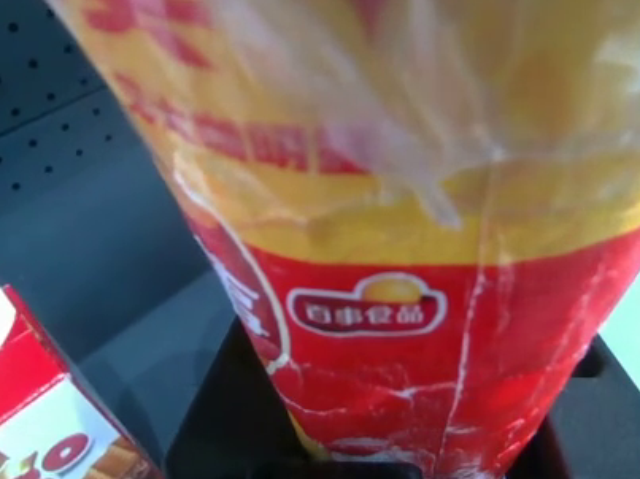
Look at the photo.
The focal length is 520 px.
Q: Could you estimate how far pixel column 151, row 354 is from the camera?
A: 30.4 cm
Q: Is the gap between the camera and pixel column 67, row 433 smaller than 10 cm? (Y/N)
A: N
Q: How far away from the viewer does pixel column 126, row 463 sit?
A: 19.9 cm
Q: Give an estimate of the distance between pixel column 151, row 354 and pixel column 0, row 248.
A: 14.7 cm
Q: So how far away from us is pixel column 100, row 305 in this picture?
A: 33.1 cm
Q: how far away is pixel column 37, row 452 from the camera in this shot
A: 15.9 cm
